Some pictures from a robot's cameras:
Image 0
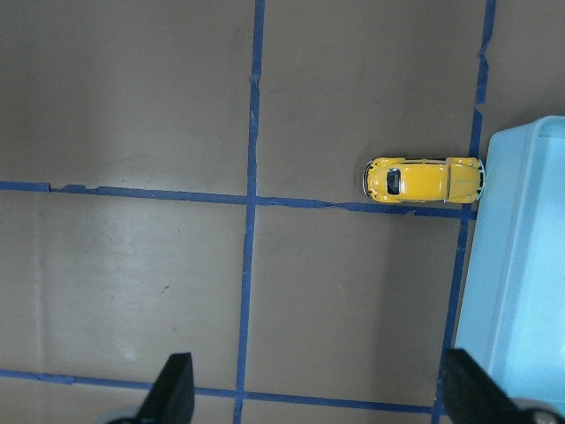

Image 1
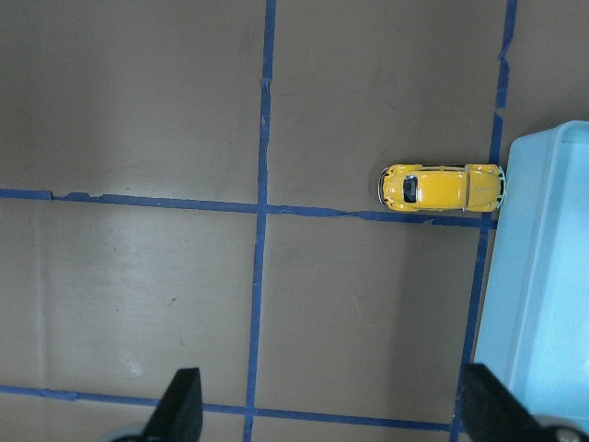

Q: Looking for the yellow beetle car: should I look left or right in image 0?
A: right
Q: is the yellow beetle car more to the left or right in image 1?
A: right
